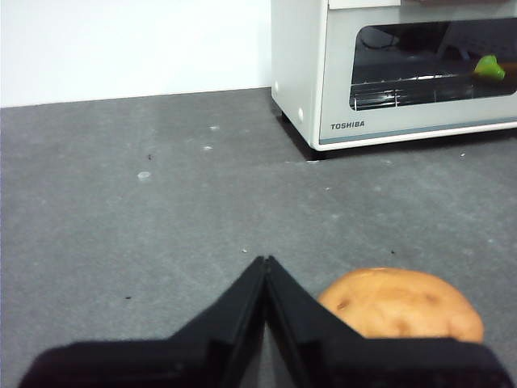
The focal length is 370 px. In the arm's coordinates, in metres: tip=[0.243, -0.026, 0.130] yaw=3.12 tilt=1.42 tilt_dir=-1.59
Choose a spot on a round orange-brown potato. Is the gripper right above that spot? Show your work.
Round orange-brown potato: pixel (383, 302)
Going straight down, the gripper lands: below the image
Gap right in the image ≈ 0.062 m
Gap up in the image ≈ 0.050 m
Image right, in the arm's axes = (cos(yaw), sin(yaw)) = (cos(3.12), sin(3.12)) = (-1.000, 0.022)
Image up, in the arm's axes = (-sin(yaw), cos(yaw)) = (-0.022, -1.000)
Move = gap right × image right + gap up × image up = 0.062 × (-1.000, 0.022) + 0.050 × (-0.022, -1.000) = (-0.063, -0.049) m
Goal = tip + move = (0.243, -0.026) + (-0.063, -0.049) = (0.180, -0.075) m
Distance to move = √((-0.063)² + (-0.049)²) = 0.080 m
Lined up (within 0.02 m)? 0.080 ≥ 0.02, so no
